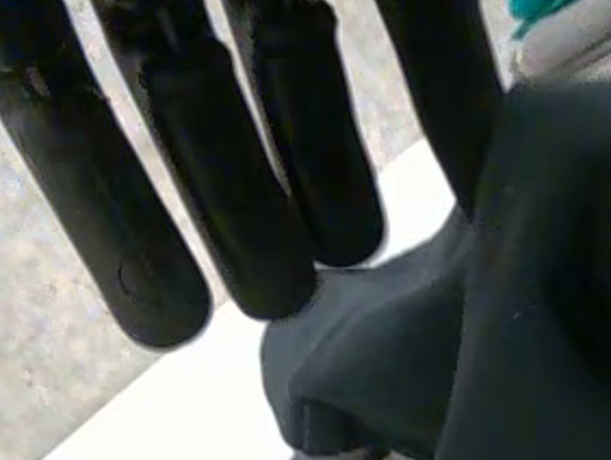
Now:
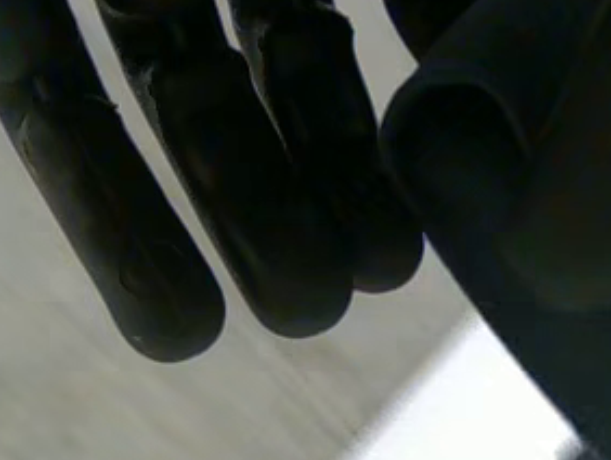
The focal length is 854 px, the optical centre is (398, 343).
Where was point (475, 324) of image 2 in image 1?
[131, 391]
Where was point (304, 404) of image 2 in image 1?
out of view
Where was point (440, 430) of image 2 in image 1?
out of view
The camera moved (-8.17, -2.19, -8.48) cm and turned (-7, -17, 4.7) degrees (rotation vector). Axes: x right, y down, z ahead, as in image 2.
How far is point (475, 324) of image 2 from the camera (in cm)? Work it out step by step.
In image 1: (131, 391)
Lens distortion: small
Corrected for the turn = (131, 391) rotated by (7, 17, -4.7) degrees = (393, 297)
Disparity in x = 393 - 475 = -82 px
Pixels from centre = 393 - 398 = -5 px
Depth = (focal length * move right - pixels from centre * move ahead) / disparity = (854 * (-8.17) - (-5) * (-8.48)) / (-82) = (-6977.18 - 42.4) / (-82) = -7019.58 / (-82) = 85.6 cm
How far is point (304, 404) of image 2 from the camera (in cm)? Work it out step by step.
In image 1: out of view, so can't triangulate
Depth ≈ 79.4 cm
